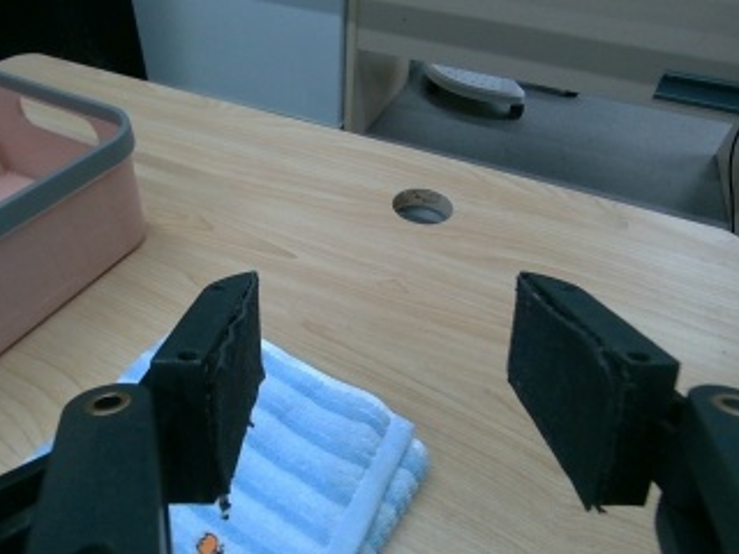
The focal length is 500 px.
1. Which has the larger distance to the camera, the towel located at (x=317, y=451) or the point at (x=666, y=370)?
The towel located at (x=317, y=451)
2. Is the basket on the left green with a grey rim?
No, it's pink with a grey rim.
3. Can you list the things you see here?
A folded blue towel, a pink basket with a grey rim, a wooden desktop with a round hole in it, and my two black gripper fingers.
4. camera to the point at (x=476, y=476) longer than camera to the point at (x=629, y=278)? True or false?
False
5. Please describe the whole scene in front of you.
I'm looking down at a light wood-grain desktop with a round hole near its far edge. A folded light-blue towel lies near my left gripper finger, and part of a pink basket with a grey rim stands on the left. Beyond the desk there is a grey floor and some pale furniture.
